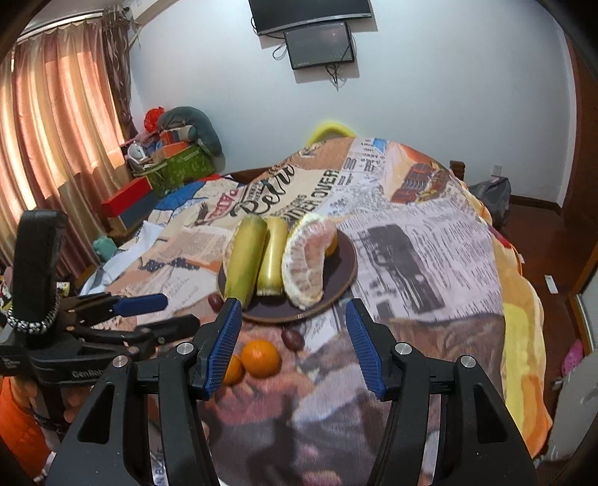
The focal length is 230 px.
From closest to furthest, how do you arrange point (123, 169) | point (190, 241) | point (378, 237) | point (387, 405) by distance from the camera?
point (387, 405) < point (378, 237) < point (190, 241) < point (123, 169)

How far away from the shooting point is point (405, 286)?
25.5 cm

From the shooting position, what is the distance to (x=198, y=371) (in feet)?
0.216

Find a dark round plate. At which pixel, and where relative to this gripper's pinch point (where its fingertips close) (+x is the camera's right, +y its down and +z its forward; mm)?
[344,273], offset (63, -5, 155)

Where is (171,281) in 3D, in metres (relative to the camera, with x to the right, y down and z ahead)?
(-0.194, 0.053, 0.330)

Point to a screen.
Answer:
(317,45)

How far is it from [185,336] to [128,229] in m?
1.103

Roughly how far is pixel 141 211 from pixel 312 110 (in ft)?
3.987

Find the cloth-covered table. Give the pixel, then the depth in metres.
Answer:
(429, 261), 0.282 metres

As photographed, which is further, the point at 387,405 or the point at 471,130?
the point at 471,130

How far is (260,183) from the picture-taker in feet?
1.920

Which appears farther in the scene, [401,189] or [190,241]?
[401,189]

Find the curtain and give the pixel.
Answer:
[56, 123]

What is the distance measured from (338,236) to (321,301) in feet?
0.394

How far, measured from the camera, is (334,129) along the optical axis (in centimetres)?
136.7

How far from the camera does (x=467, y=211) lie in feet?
1.207

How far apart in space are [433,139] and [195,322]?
5.397 feet

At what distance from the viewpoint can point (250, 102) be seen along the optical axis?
4.549 ft

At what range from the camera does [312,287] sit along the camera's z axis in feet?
0.843

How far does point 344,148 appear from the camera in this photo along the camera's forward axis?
0.650 meters

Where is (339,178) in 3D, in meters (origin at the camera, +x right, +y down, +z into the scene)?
(0.120, -0.182, 0.574)
